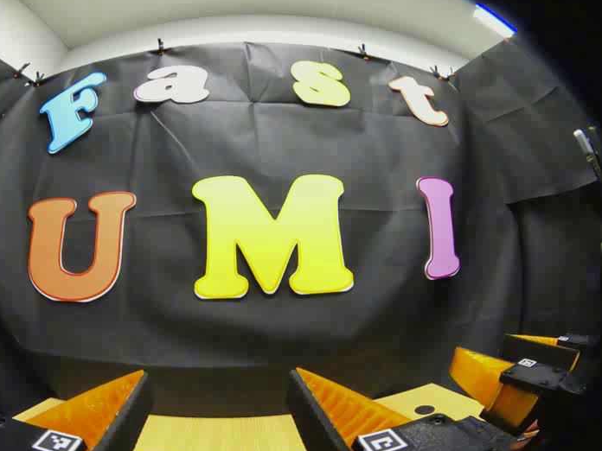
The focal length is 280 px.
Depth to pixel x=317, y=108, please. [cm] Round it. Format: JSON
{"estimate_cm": 70}
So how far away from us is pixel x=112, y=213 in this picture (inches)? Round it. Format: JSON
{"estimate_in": 19}
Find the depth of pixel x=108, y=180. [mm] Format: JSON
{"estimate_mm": 510}
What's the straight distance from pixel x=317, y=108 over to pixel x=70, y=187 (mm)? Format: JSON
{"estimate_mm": 671}
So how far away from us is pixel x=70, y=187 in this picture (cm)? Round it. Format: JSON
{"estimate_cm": 48}
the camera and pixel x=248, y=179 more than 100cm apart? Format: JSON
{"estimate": false}
